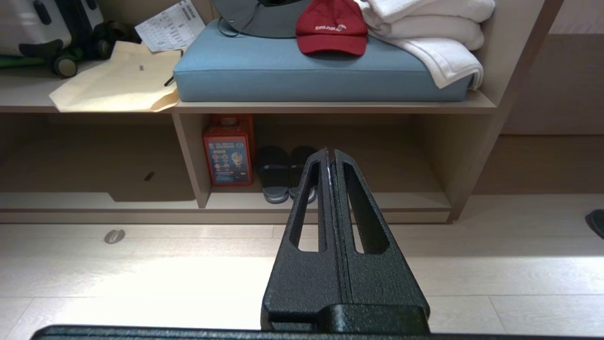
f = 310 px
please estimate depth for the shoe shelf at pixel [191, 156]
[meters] 0.834
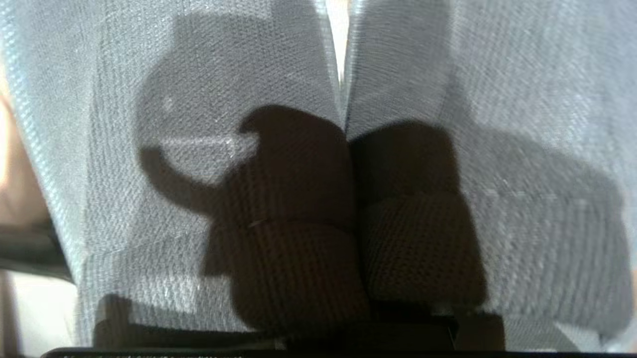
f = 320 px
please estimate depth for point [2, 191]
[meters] 0.510
